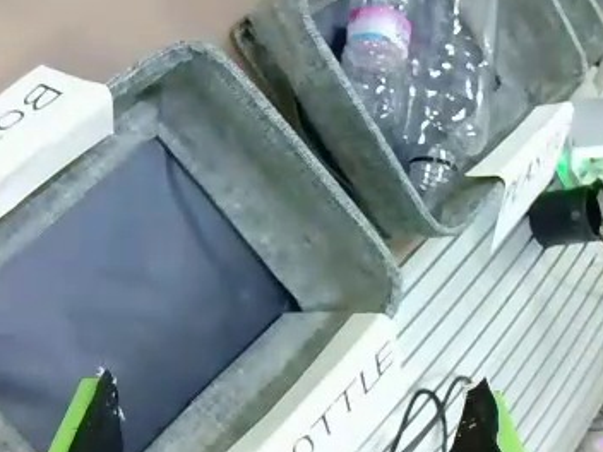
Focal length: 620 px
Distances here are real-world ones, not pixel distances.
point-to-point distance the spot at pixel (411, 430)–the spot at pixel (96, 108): 52.7 cm.
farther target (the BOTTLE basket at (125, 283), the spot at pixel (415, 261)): The spot at pixel (415, 261).
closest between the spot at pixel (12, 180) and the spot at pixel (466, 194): The spot at pixel (12, 180).
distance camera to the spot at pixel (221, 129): 41.8 cm.
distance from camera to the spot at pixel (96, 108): 33.4 cm.
